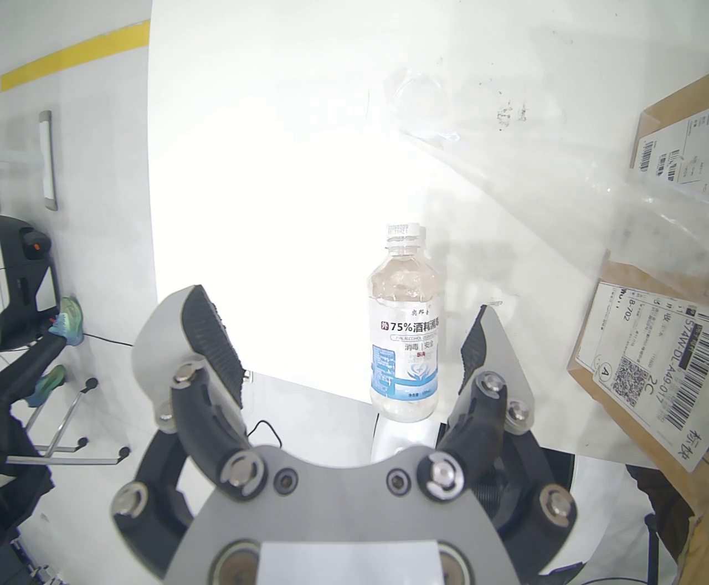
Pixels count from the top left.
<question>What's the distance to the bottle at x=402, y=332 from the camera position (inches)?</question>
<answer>8.6 inches</answer>
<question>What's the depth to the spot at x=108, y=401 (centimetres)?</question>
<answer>149.1 centimetres</answer>
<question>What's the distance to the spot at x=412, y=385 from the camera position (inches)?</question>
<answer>8.7 inches</answer>
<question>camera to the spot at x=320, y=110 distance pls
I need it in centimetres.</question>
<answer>25.8 centimetres</answer>
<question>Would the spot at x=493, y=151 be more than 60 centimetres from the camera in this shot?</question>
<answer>no</answer>
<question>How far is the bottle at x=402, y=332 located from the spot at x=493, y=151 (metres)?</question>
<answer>0.177 metres</answer>
